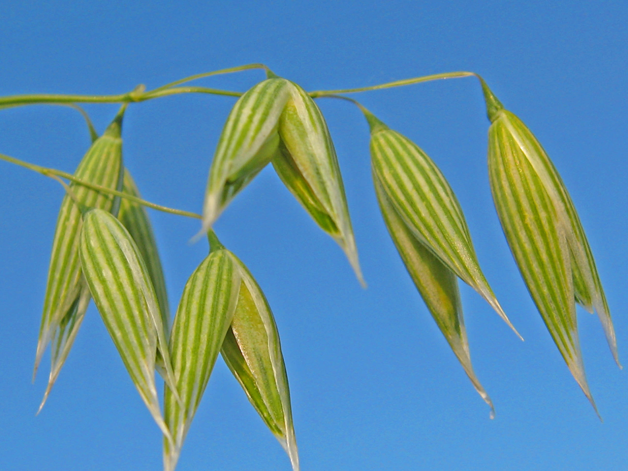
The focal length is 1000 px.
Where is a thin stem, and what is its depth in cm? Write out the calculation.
Pixel: (395, 84)
Endpoints: (310, 95), (476, 74)
Apparent size = sqrt((476 - 310)^2 + (95 - 74)^2) = 167 px
Real size ≈ 1.3 cm
Distance = focal length * real size / apparent size = 1000 * 1.3 / 167 = 7.8 cm
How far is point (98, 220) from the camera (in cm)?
7.0
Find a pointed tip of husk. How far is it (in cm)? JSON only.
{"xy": [607, 328], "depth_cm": 7.4}
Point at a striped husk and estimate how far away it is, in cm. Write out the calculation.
Pixel: (544, 237)
Endpoints: (501, 109), (594, 405)
Apparent size = sqrt((594 - 501)^2 + (405 - 109)^2) = 310 px
Real size ≈ 2.3 cm
Distance = focal length * real size / apparent size = 1000 * 2.3 / 310 = 7.4 cm
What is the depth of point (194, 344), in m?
0.067
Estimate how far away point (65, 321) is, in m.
0.073
